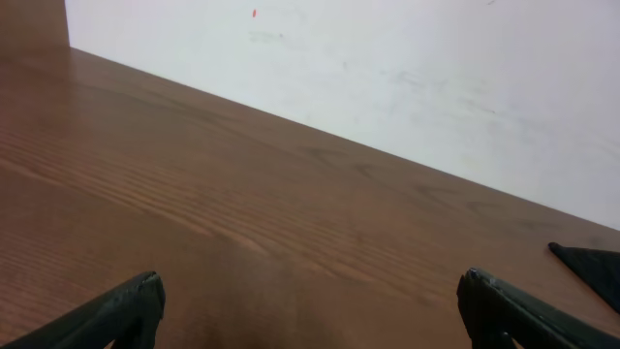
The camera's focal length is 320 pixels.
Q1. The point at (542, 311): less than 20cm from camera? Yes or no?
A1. Yes.

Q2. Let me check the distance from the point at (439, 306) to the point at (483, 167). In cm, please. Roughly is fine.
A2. ~38cm

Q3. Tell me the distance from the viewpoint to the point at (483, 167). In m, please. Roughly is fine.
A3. The camera is 0.61m from the point at (483, 167).

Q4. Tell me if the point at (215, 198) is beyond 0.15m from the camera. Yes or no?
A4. Yes.

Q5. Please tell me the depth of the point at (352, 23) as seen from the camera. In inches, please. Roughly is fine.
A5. It's 21in away.

